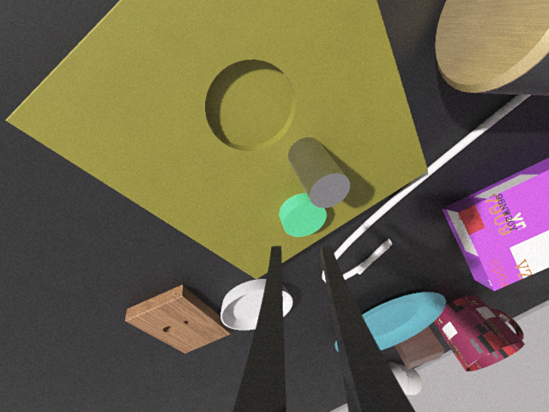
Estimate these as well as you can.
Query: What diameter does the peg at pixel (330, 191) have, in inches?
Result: 0.9
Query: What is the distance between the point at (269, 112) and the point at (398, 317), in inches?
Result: 16.9
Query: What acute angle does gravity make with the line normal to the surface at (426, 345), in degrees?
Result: 90
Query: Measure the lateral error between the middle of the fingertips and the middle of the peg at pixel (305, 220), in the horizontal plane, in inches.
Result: 2.5
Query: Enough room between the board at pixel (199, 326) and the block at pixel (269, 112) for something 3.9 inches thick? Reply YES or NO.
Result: NO
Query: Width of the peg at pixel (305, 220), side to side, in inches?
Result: 1.3
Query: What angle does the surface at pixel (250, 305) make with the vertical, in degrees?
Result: 90
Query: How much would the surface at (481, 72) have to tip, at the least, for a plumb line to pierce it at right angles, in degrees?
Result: 90
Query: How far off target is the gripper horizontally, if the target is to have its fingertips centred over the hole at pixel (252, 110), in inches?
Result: 1.1
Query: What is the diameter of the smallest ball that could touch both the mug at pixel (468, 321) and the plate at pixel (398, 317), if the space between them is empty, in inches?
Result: 0.8
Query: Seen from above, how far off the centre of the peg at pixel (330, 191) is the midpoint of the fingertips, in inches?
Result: 1.2
